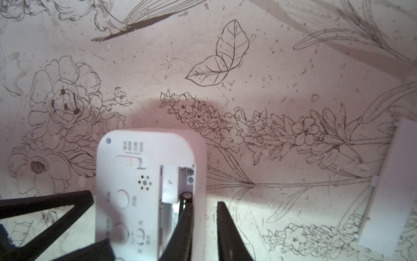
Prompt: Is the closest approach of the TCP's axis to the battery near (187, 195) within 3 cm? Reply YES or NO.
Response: YES

